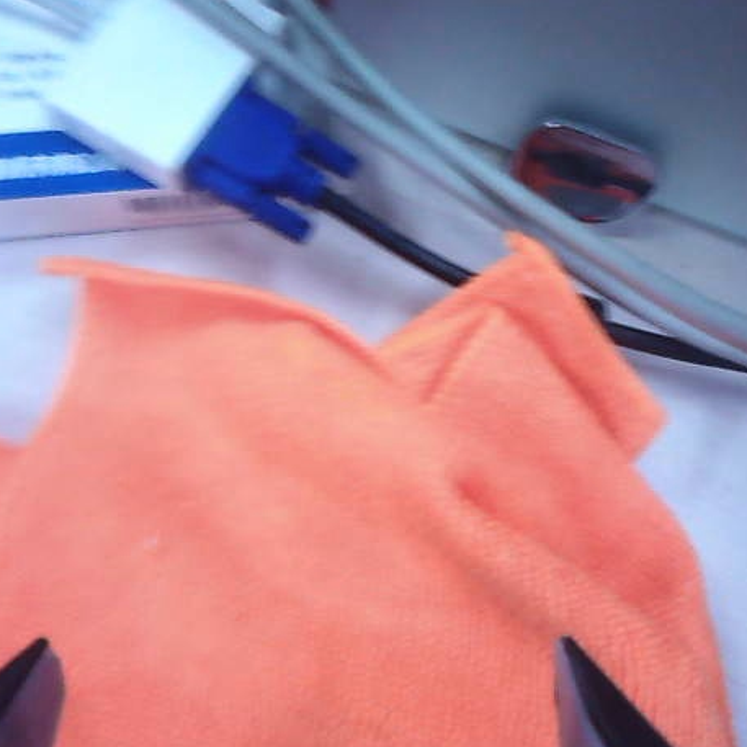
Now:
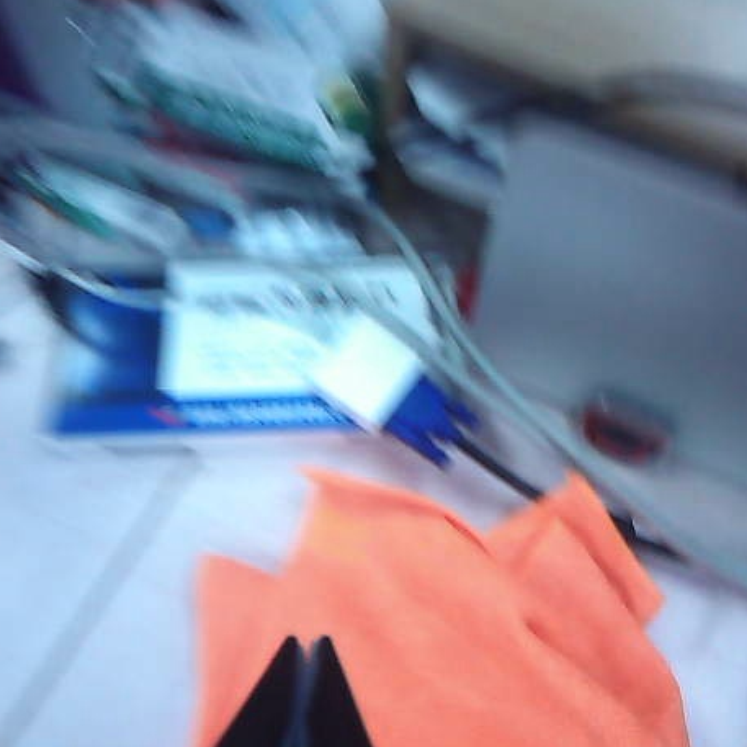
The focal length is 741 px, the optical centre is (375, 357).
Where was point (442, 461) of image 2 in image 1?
[297, 231]
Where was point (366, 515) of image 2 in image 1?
[174, 331]
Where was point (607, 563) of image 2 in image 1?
[577, 369]
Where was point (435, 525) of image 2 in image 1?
[289, 335]
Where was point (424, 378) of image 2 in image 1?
[252, 87]
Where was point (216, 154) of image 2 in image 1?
out of view
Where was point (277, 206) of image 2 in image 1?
out of view
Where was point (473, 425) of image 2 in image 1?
[346, 170]
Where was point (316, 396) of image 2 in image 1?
[63, 134]
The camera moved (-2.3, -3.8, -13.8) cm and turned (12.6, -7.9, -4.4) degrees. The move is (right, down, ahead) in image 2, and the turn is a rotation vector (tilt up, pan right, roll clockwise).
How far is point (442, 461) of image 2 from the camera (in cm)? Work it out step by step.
Same point in image 1: (297, 231)
Lens distortion: small
Corrected for the turn = (297, 231) rotated by (-12.6, 7.9, 4.4) degrees = (404, 394)
Shift in y = 394 - 461 = -67 px
Pixels from centre = 394 - 357 = 37 px
Depth = (focal length × move down - pixels from centre × move ahead) / shift = (741 × (-3.8) - 37 × (-13.8)) / (-67) = (-2815.8 - (-510.6)) / (-67) = -2305.2 / (-67) = 34.4 cm
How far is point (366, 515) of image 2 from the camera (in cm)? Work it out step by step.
Same point in image 1: (174, 331)
Lens distortion: small
Corrected for the turn = (174, 331) rotated by (-12.6, 7.9, 4.4) degrees = (275, 483)
Shift in x = 275 - 366 = -91 px
Pixels from centre = 275 - 375 = -100 px
Depth = (focal length × move right - pixels from centre × move ahead) / shift = (741 × (-2.3) - (-100) × (-13.8)) / (-91) = (-1704.3 - 1380) / (-91) = -3084.3 / (-91) = 33.9 cm
